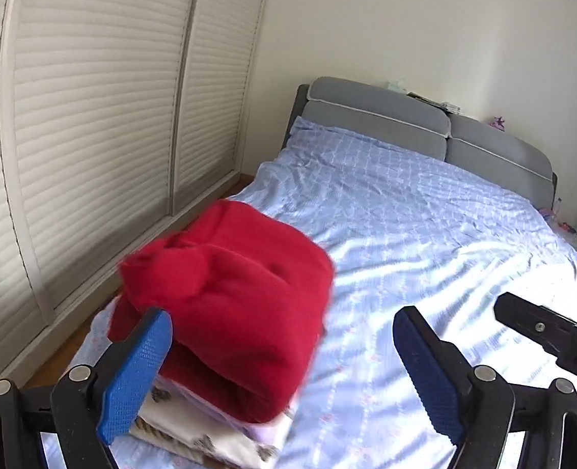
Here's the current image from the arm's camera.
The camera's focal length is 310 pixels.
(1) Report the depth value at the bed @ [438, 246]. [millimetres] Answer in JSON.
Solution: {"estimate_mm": 835}
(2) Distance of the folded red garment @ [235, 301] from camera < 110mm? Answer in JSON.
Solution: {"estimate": false}
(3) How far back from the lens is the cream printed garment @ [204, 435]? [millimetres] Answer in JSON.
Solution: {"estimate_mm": 244}
